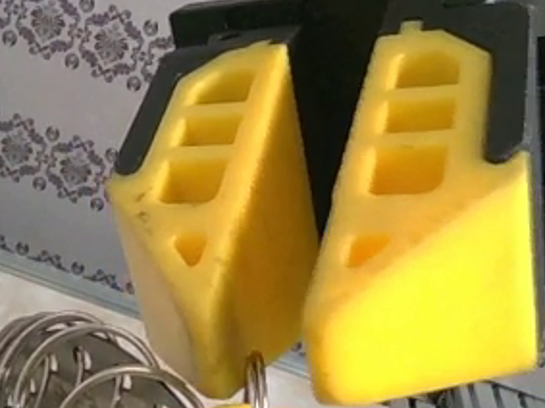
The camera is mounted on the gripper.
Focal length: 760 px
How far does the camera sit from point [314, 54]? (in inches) Approximately 6.1in.
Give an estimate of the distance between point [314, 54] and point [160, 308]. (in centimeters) Approximately 6.9cm.
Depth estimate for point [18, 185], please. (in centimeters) Maybe 74.2cm.
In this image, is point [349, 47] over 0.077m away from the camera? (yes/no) yes
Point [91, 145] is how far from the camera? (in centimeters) Maybe 71.7cm.
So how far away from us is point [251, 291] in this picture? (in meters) Point [251, 291] sits about 0.111m away.
